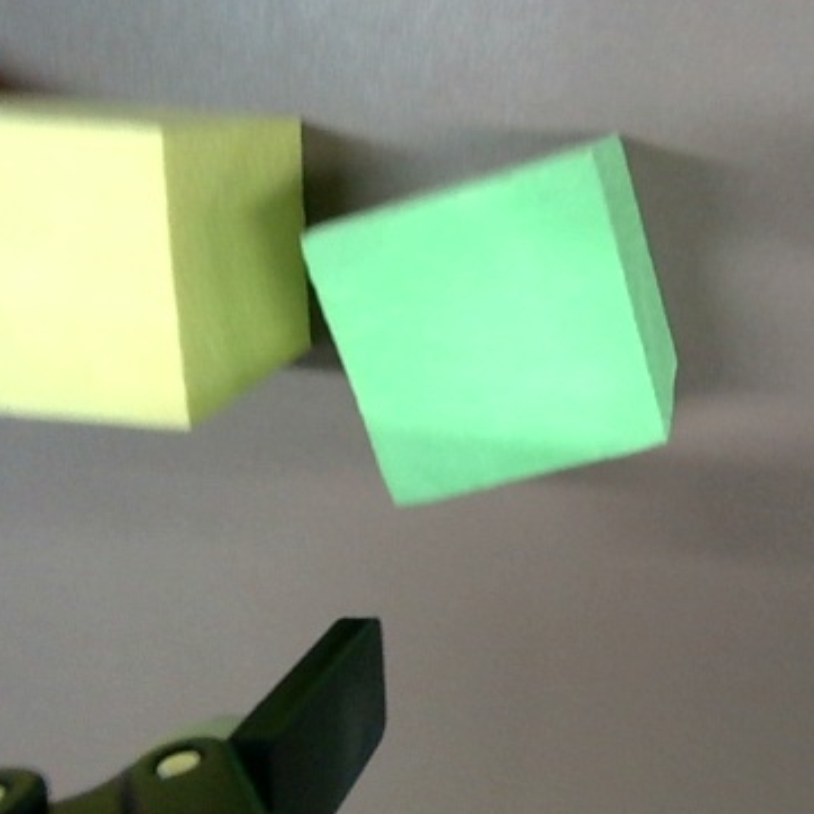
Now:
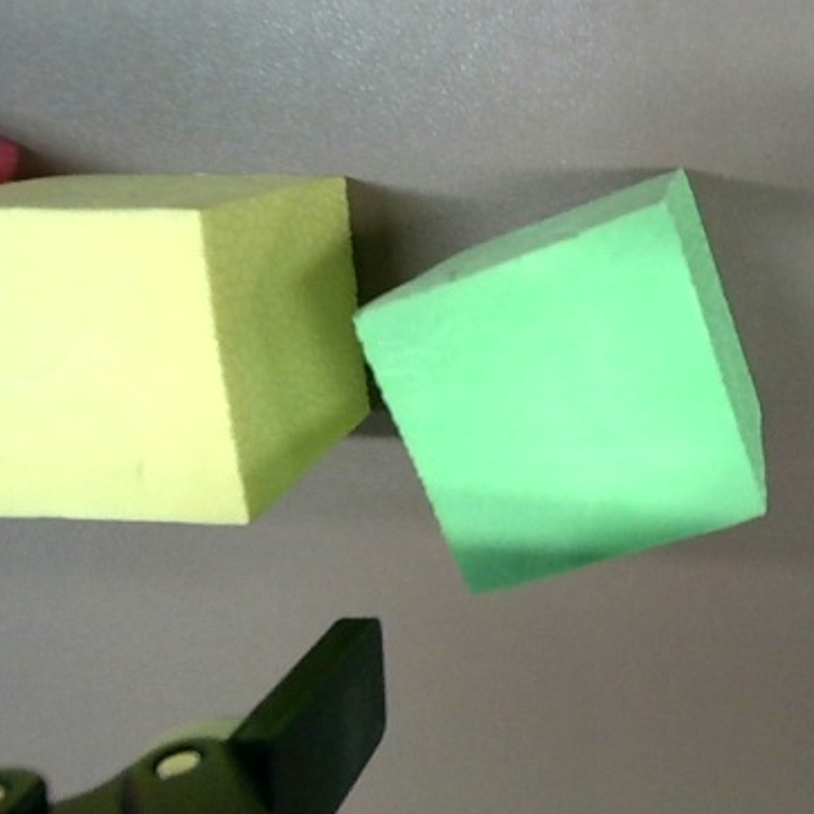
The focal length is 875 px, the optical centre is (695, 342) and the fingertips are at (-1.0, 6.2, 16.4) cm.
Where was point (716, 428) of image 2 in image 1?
[626, 361]
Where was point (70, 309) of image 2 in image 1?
[32, 211]
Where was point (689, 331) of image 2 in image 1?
[606, 273]
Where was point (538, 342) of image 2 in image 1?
[469, 272]
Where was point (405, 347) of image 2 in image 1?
[347, 269]
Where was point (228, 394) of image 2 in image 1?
[177, 303]
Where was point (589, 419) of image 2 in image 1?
[511, 345]
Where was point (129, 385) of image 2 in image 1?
[84, 289]
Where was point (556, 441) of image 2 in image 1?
[480, 363]
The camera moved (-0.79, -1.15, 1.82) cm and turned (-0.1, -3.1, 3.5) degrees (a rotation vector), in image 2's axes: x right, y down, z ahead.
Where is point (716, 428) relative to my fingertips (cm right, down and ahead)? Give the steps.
Match in image 1: (626, 361)
Lens distortion: small
With the camera's turn undone = (626, 361) rotated by (0.1, 3.1, -3.5) degrees = (675, 362)
Disparity in y = 362 - 428 = -66 px
Pixels from centre = 362 - 342 = 20 px
Depth = (focal length × move down - pixels from centre × move ahead) / disparity = (875 × (-1.15) - 20 × 1.82) / (-66) = (-1006.25 - 36.4) / (-66) = -1042.65 / (-66) = 15.8 cm
Right of the camera = (x - centre x) × depth / focal length = (716 - 695) × 15.8 / 875 = 0.4 cm
Down from the camera = (y - centre y) × depth / focal length = (428 - 342) × 15.8 / 875 = 1.6 cm
Offset = (right, down, depth) - fingertips = (0.4, 1.6, 15.8) - (-1.0, 6.2, 16.4) = (1.4, -4.6, -0.6) cm
Between the fingers? no
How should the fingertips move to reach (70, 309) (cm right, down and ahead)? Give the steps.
Match in image 1: (32, 211)
Lens distortion: small
With the camera's turn undone = (32, 211) rotated by (0.1, 3.1, -3.5) degrees = (97, 252)
Disparity in y = 252 - 309 = -57 px
Pixels from centre = 252 - 342 = -90 px
Depth = (focal length × move down - pixels from centre × move ahead) / disparity = (875 × (-1.15) - (-90) × 1.82) / (-57) = (-1006.25 - (-163.8)) / (-57) = -842.45 / (-57) = 14.8 cm
Right of the camera = (x - centre x) × depth / focal length = (70 - 695) × 14.8 / 875 = -10.6 cm
Down from the camera = (y - centre y) × depth / focal length = (309 - 342) × 14.8 / 875 = -0.6 cm
Offset = (right, down, depth) - fingertips = (-10.6, -0.6, 14.8) - (-1.0, 6.2, 16.4) = (-9.6, -6.8, -1.6) cm
Between the fingers? no
